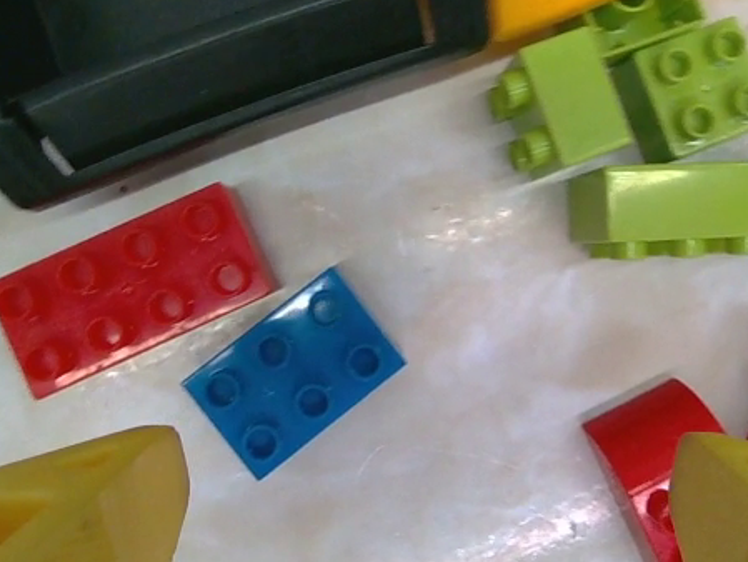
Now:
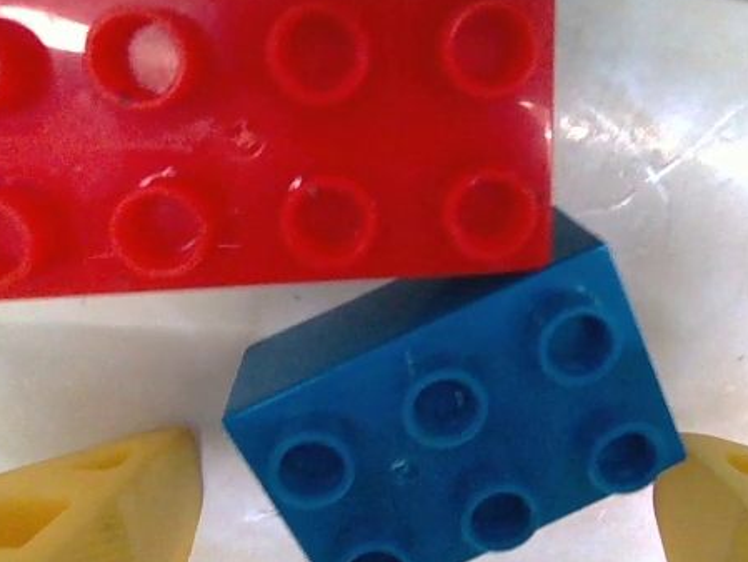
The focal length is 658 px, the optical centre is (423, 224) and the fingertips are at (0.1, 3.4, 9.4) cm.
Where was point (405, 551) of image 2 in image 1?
[273, 427]
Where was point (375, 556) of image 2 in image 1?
[259, 432]
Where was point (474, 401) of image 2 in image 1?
[284, 345]
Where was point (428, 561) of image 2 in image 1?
[286, 432]
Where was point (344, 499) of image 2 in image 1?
[239, 403]
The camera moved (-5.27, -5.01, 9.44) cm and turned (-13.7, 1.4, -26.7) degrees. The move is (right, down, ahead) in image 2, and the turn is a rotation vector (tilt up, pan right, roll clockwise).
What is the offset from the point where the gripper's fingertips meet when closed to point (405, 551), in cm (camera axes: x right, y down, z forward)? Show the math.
In image 1: (273, 427)
Lens distortion: small
Without the rotation = (273, 427) rotated by (13.7, -1.4, 26.7) degrees = (223, 181)
Disparity in y = 181 - 551 = -370 px
Pixels from centre = 181 - 224 = -43 px
Depth = (focal length · move down - pixels from centre · move ahead) / disparity = (658 · (-5.01) - (-43) · 9.44) / (-370) = (-3296.58 - (-405.92)) / (-370) = -2890.66 / (-370) = 7.8 cm
Right of the camera = (x - centre x) · depth / focal length = (405 - 423) · 7.8 / 658 = -0.2 cm
Down from the camera = (y - centre y) · depth / focal length = (551 - 224) · 7.8 / 658 = 3.9 cm
From the fingertips = (right, down, depth) - fingertips = (-0.2, 3.9, 7.8) - (0.1, 3.4, 9.4) = (-0.3, 0.5, -1.6) cm
Would closing now pinch that exact spot? yes
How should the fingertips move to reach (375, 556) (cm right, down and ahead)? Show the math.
In image 1: (259, 432)
Lens distortion: small
Without the rotation = (259, 432) rotated by (13.7, -1.4, 26.7) degrees = (209, 179)
Disparity in y = 179 - 556 = -377 px
Pixels from centre = 179 - 224 = -45 px
Depth = (focal length · move down - pixels from centre · move ahead) / disparity = (658 · (-5.01) - (-45) · 9.44) / (-377) = (-3296.58 - (-424.8)) / (-377) = -2871.78 / (-377) = 7.6 cm
Right of the camera = (x - centre x) · depth / focal length = (375 - 423) · 7.6 / 658 = -0.6 cm
Down from the camera = (y - centre y) · depth / focal length = (556 - 224) · 7.6 / 658 = 3.8 cm
From the fingertips = (right, down, depth) - fingertips = (-0.6, 3.8, 7.6) - (0.1, 3.4, 9.4) = (-0.7, 0.4, -1.8) cm
Would closing now pinch that exact spot? yes
